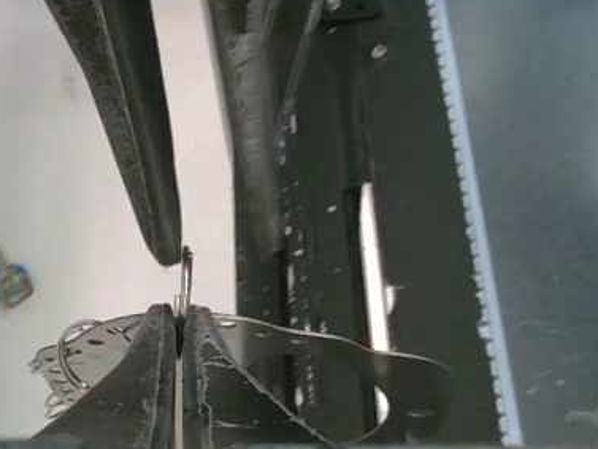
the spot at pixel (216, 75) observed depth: 518 mm.
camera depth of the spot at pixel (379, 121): 497 mm.
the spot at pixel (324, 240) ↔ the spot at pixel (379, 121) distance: 99 mm.
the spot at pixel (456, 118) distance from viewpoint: 498 mm.
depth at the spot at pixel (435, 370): 429 mm.
